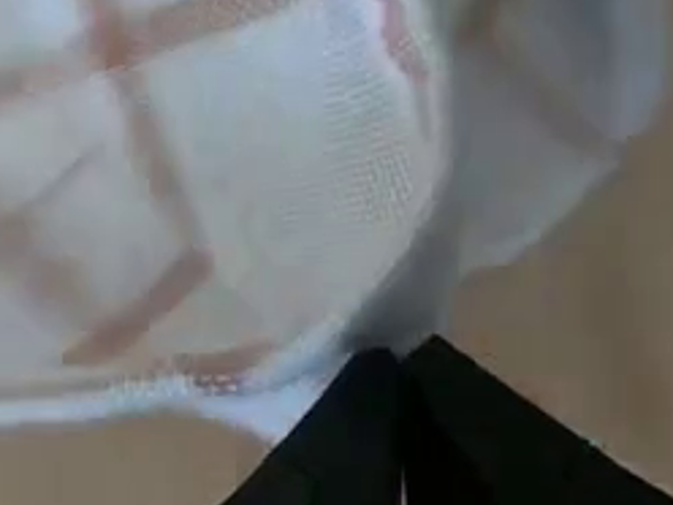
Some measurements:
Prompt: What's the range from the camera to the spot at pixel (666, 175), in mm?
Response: Its depth is about 170 millimetres.

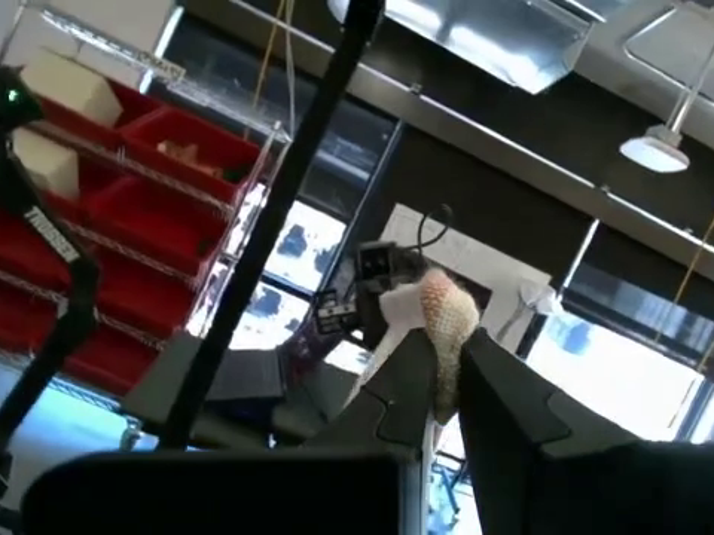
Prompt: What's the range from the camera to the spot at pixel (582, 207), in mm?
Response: Its depth is about 3311 millimetres.

